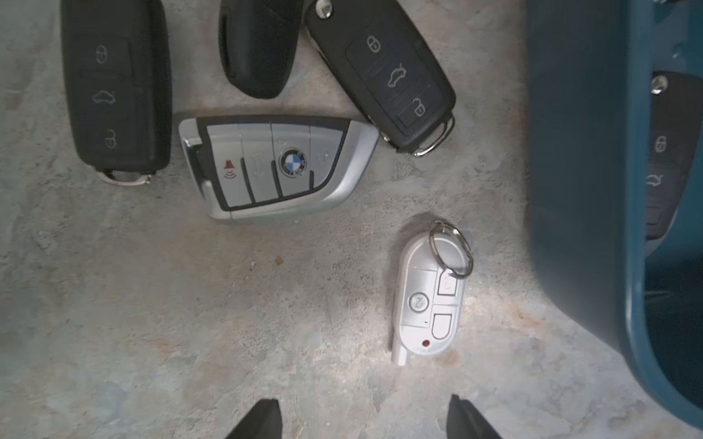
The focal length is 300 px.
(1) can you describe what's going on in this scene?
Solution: several car key fobs and remotes are lying on a mottled grey surface, most of them black with a couple of lighter ones. a blue container stands on the right with another black key inside it. the dark tips of a gripper poke in at the bottom edge.
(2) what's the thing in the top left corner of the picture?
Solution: it's a black car key fob with three buttons.
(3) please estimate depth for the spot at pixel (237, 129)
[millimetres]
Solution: 120
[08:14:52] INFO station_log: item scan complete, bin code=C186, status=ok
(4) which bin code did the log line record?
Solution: bin code C186
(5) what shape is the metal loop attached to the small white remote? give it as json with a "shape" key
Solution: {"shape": "round ring"}
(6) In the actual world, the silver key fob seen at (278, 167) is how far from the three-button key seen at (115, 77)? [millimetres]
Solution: 62
